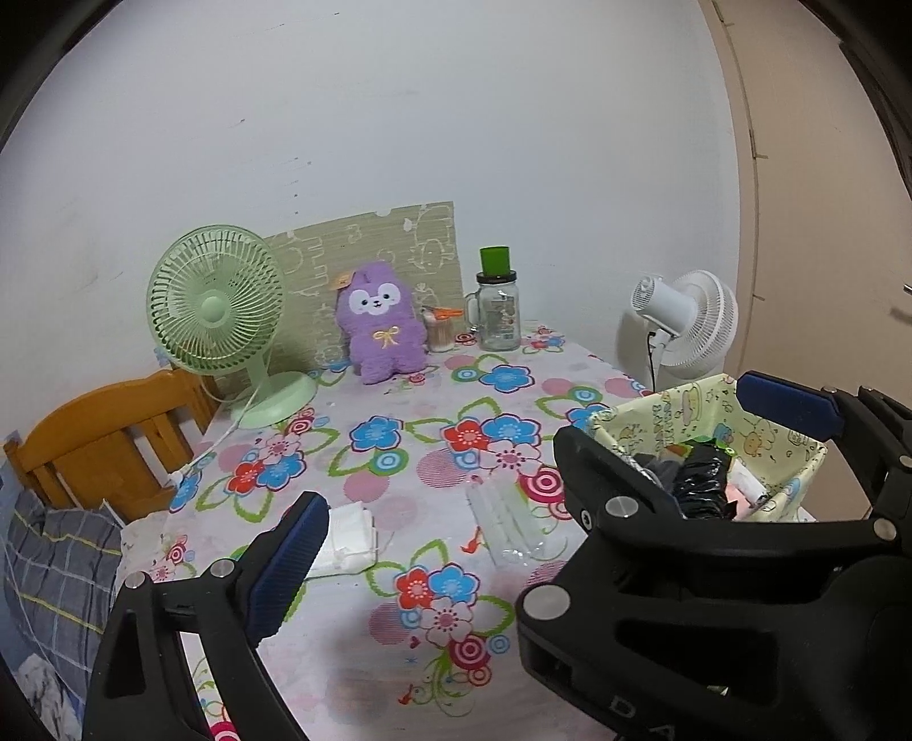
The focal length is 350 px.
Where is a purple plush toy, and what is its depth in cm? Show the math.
Location: (383, 325)
Endpoints: (344, 333), (415, 310)
Size in pixels = √((415 - 344)² + (333 - 310)²) = 75 px
Physical size ≈ 13.2 cm
Distance = focal length · physical size / size in pixels = 350 · 13.2 / 75 = 61.6 cm
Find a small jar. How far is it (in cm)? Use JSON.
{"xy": [442, 330], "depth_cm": 65.1}
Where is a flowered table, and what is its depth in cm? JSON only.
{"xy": [398, 450], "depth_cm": 42.5}
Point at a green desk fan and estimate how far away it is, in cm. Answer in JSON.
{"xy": [219, 308], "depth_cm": 37.1}
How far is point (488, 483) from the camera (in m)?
0.359
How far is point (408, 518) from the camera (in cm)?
32.9
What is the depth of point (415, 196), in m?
0.598
